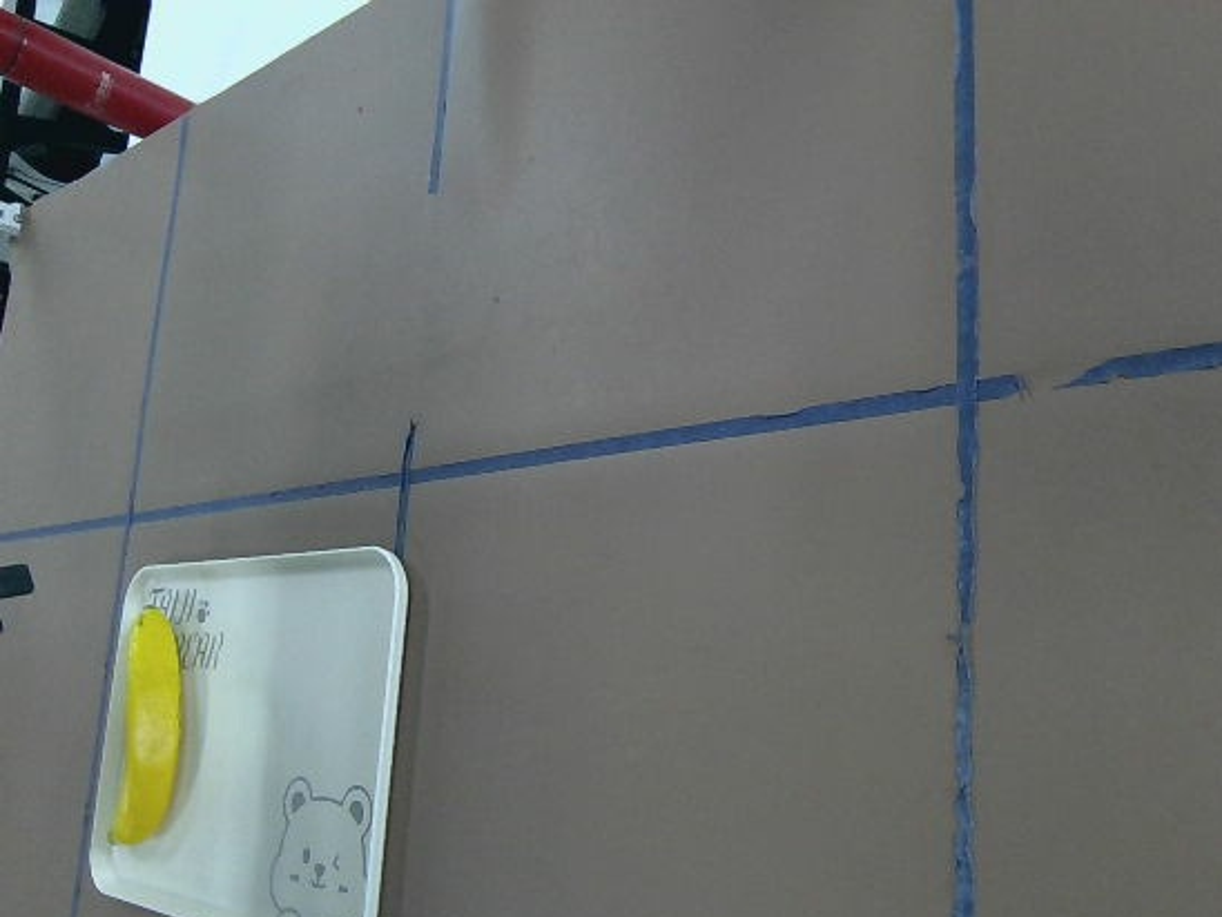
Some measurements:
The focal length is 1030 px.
Compared with the left side of the image, does the right side show less or more of the white plate at 264,857?
A: less
B: more
Answer: A
A card covers exactly one half of the image, left or right. Which half must it be if the yellow banana is hidden?
A: left
B: right
Answer: A
